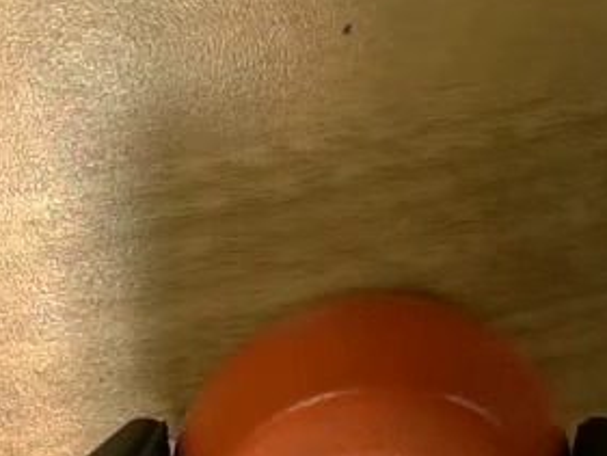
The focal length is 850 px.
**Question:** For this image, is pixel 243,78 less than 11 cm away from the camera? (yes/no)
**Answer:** Yes.

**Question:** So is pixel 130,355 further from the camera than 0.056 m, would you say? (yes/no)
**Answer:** Yes.

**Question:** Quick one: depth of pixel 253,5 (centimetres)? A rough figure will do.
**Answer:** I'd say 9 cm.

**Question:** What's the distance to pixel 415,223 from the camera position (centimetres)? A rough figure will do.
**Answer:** Somewhere near 10 cm.

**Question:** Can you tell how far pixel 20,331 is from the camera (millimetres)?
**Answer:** Around 102 mm.

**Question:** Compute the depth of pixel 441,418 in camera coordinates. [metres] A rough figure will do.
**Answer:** The camera is 0.08 m from pixel 441,418.

